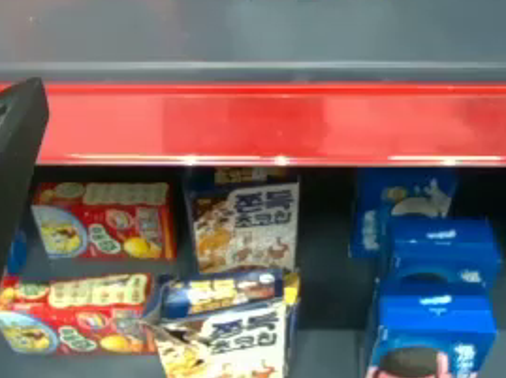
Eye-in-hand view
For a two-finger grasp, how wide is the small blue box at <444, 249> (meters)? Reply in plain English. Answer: A grasp on the small blue box at <444, 249> requires a jaw opening of about 0.056 m.
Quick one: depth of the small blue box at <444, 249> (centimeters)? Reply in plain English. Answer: The small blue box at <444, 249> sits 55.3 cm from the camera.
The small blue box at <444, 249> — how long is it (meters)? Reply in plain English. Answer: End to end, the small blue box at <444, 249> spans about 0.095 m.
